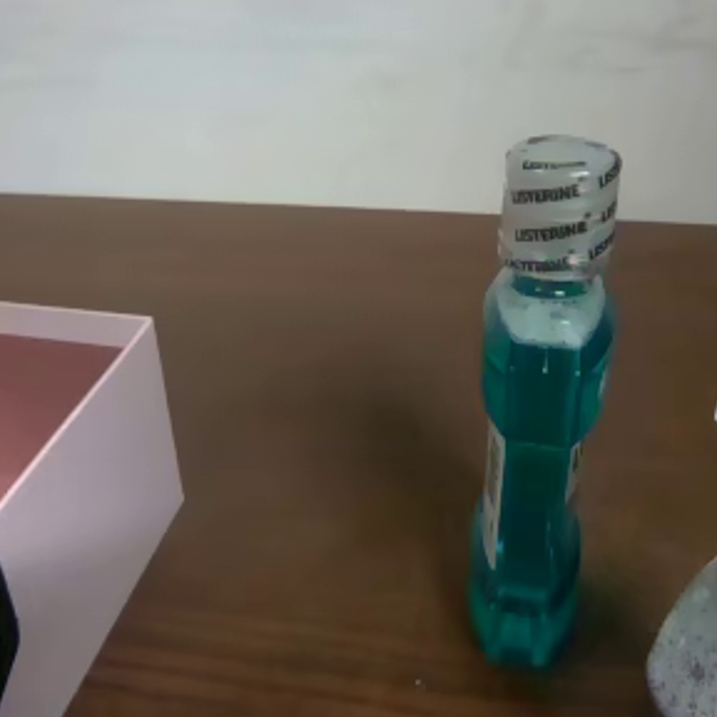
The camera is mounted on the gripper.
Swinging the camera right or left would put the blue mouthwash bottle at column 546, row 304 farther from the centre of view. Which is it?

Left

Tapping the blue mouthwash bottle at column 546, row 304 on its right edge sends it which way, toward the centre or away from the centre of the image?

Toward the centre

